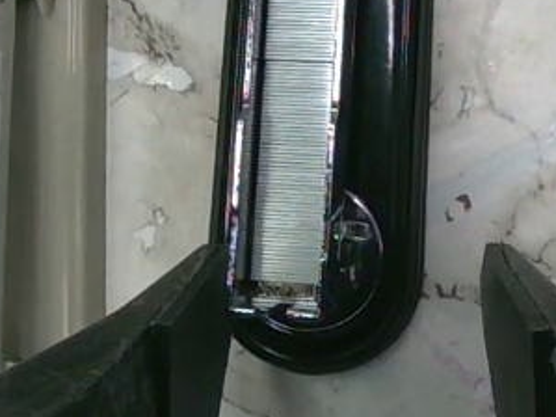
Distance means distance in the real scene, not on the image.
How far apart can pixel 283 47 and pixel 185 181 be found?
0.040 metres

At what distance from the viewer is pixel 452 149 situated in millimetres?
155

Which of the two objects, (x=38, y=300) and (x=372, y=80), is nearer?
(x=372, y=80)

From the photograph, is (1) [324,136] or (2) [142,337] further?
(1) [324,136]

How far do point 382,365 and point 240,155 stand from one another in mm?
51

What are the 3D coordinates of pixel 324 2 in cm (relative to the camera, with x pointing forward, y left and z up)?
(14.1, -0.9, 3.6)

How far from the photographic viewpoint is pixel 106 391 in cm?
8.6

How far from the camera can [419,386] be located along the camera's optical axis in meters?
0.159

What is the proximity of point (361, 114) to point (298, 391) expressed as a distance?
58mm

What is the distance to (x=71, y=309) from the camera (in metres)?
0.169

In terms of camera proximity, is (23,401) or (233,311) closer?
(23,401)

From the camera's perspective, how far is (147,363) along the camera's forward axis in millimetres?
98

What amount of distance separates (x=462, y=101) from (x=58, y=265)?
8.7 cm

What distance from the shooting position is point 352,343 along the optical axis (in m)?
0.154

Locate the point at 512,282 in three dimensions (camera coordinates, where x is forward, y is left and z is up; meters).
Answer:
(0.115, -0.034, -0.011)

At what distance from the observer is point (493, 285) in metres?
0.119

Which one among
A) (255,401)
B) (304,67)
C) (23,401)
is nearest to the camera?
(23,401)

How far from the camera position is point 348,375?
163 mm

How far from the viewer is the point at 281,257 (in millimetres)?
147

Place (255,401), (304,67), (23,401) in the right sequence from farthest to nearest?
(255,401) > (304,67) > (23,401)

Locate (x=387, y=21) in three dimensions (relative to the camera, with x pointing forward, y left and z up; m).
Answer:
(0.145, -0.020, 0.034)
